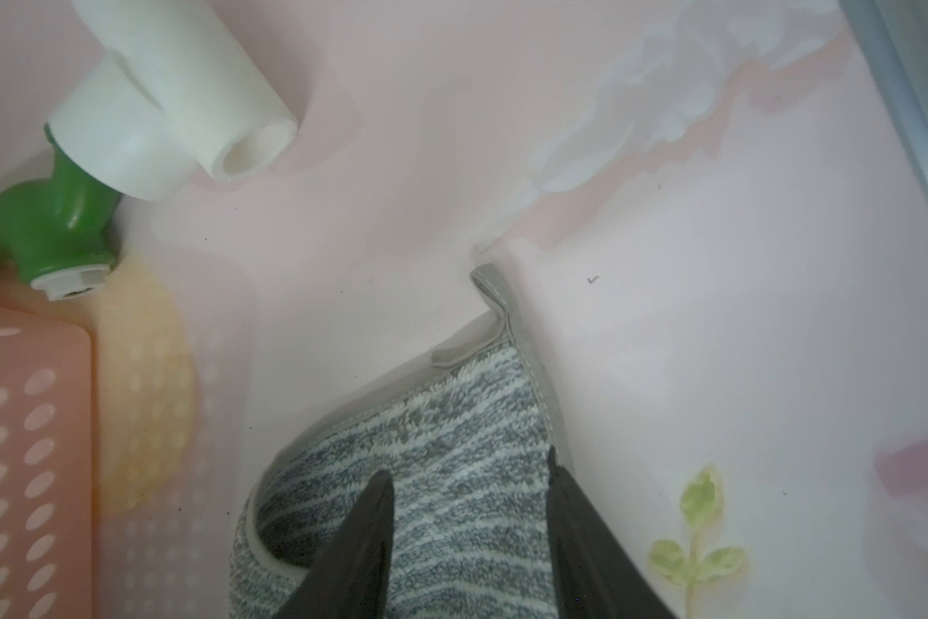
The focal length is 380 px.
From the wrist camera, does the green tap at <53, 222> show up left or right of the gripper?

Left

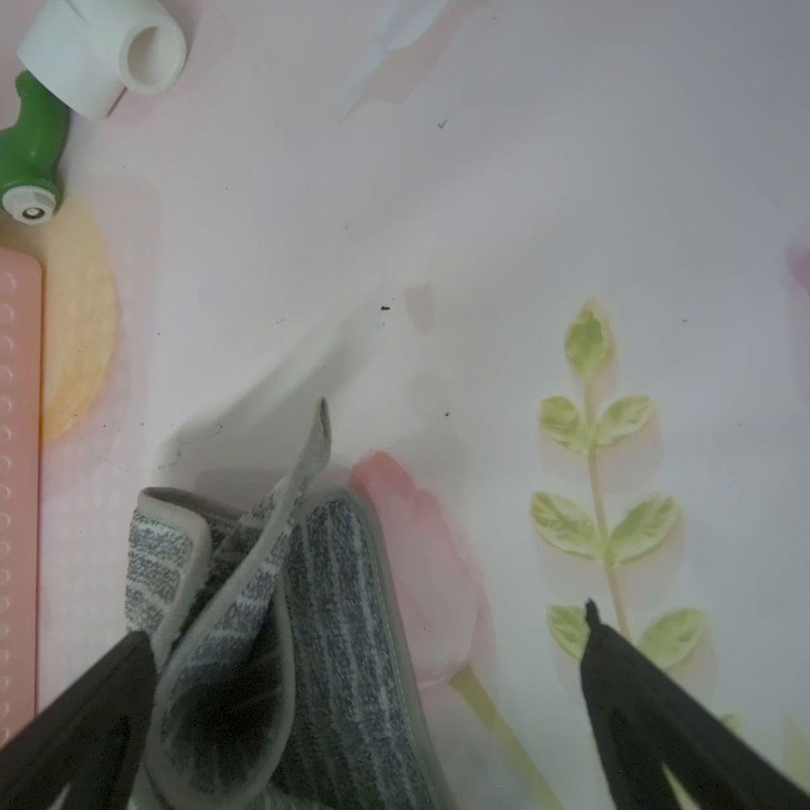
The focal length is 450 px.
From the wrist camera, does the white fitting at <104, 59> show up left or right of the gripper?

Left

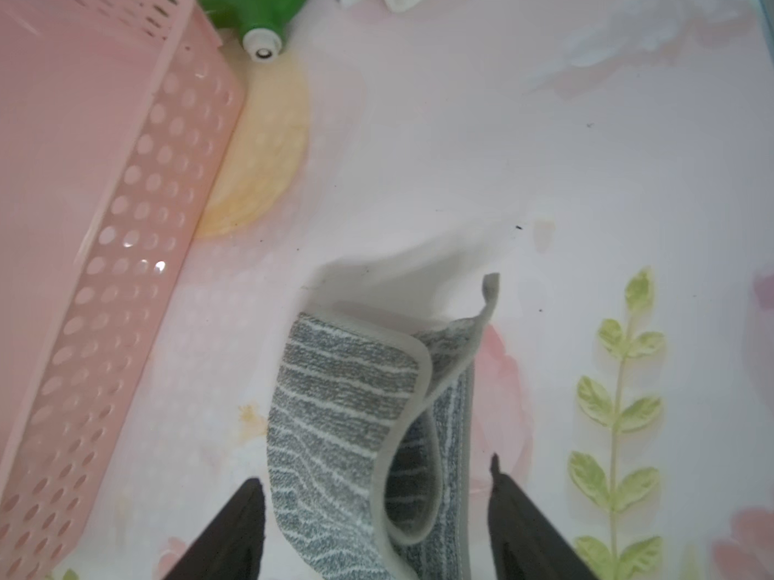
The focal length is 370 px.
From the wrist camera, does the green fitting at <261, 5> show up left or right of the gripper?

Left

